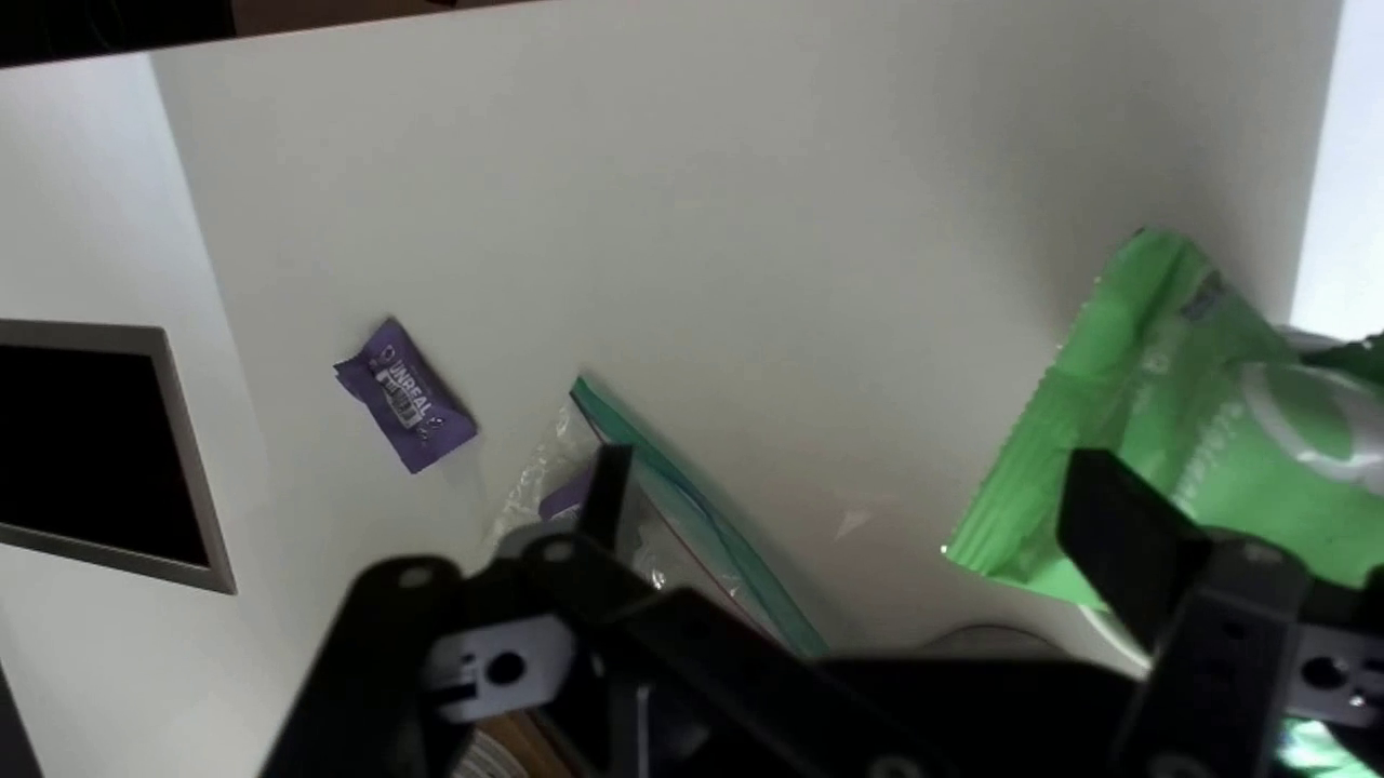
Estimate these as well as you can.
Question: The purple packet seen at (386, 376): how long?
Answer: 70 mm

